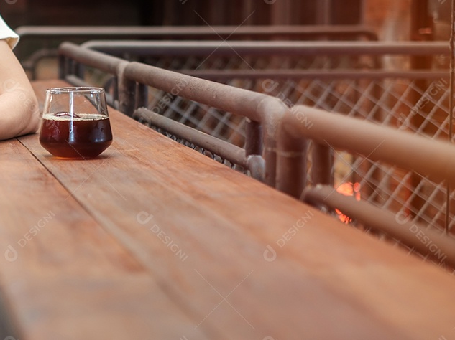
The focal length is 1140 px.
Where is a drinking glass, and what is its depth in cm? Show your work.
Location: (75, 123)
Edge pixels: (74, 87), (76, 158)
Apparent span = sqrt((76 - 74)^2 + (158 - 87)^2) = 71 px
Physical span ≈ 9.6 cm
Distance from the camera = focal length * physical span / apparent span = 1140 * 9.6 / 71 = 154.1 cm
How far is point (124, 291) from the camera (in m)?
1.050
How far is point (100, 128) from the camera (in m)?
1.519
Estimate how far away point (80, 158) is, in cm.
153.7
